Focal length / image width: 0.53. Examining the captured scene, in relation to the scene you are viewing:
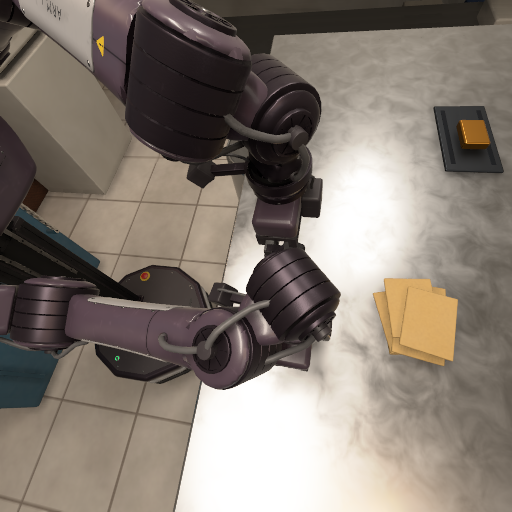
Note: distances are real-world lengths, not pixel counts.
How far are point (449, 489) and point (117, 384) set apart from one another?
1.39 metres

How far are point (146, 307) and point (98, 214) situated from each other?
187.6 centimetres

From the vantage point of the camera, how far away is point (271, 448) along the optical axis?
0.49 meters

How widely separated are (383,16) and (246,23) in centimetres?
102.8

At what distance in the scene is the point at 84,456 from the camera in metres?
1.27

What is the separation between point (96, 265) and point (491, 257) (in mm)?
1810

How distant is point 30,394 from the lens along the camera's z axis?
1.33m

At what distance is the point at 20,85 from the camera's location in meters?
1.34

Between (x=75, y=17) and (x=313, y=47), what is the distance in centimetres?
105.4

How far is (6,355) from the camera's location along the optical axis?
1.20 metres

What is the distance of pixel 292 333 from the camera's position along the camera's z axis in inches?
8.89

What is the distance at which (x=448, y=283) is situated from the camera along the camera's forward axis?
58.6 centimetres

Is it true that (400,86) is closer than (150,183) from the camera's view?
Yes

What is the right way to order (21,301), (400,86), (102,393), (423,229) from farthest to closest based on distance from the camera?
1. (102,393)
2. (400,86)
3. (423,229)
4. (21,301)

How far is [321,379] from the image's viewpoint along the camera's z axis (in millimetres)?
533

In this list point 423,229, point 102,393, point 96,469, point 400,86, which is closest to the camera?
point 423,229

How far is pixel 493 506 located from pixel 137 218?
191.5 centimetres

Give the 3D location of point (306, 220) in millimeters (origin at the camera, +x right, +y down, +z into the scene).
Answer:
(124, -87, 693)

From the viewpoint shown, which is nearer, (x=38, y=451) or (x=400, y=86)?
(x=400, y=86)

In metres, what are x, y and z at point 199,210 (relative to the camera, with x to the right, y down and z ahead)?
(-0.363, -0.292, 1.814)

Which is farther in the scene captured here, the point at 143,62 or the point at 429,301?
the point at 429,301

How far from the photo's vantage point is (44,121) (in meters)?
1.47

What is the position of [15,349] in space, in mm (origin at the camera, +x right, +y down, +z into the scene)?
(-1053, 409, 1238)
